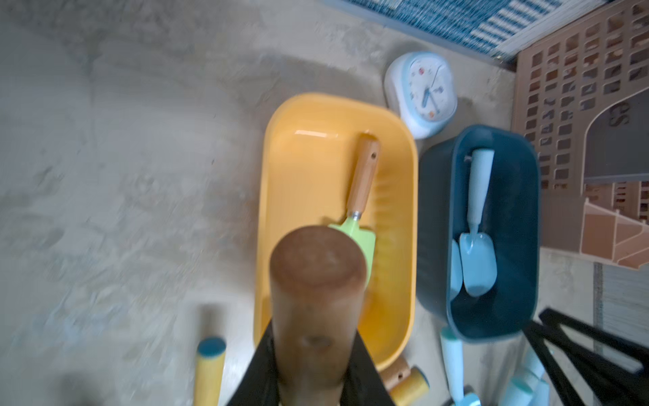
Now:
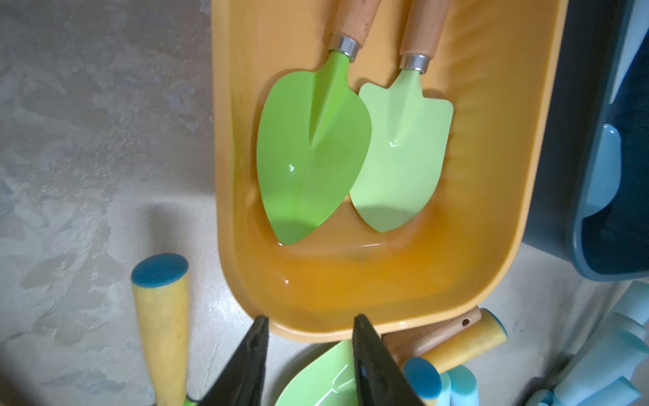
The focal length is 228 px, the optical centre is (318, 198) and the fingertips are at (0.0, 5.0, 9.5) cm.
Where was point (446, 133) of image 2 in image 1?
[372, 250]
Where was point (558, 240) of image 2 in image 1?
[444, 316]
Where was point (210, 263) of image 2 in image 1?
[235, 338]
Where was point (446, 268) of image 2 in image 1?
[379, 338]
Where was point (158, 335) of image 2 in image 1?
[206, 390]
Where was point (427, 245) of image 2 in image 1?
[371, 319]
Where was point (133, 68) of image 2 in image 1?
[202, 229]
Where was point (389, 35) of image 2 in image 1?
[341, 196]
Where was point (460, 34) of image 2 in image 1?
[379, 196]
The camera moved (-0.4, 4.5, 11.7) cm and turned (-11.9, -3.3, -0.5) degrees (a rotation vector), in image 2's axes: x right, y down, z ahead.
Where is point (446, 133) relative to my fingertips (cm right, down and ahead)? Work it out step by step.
Match in image 1: (372, 250)
Lens distortion: small, but non-square pixels can throw off triangulation
Depth ≈ 15.9 cm
Right of the camera ≈ 9.0 cm
Down from the camera ≈ -4.3 cm
From the fingertips = (right, down, depth) - fingertips = (9.0, -4.3, 15.9) - (0.0, 5.0, 9.5) = (9.0, -9.3, 6.4) cm
If I closed now, would that point be between the fingertips? no
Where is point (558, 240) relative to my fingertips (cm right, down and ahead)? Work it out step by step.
Match in image 1: (444, 316)
Lens distortion: small
With the camera's turn undone = (444, 316) rotated by (11.9, 3.3, 0.5) degrees = (450, 265)
Shift in x = 450 - 558 = -108 px
Pixels from centre = 450 - 318 = 132 px
Depth = (focal length · move right - pixels from centre · move ahead) / shift = (228 · (-0.4) - 132 · 11.7) / (-108) = (-91.2 - 1544.4) / (-108) = -1635.6 / (-108) = 15.1 cm
Right of the camera ≈ 16.1 cm
Down from the camera ≈ 2.6 cm
From the fingertips = (right, down, depth) - fingertips = (16.1, 2.6, 15.1) - (0.0, 5.0, 9.5) = (16.1, -2.4, 5.6) cm
If I closed now, would that point be between the fingertips? no
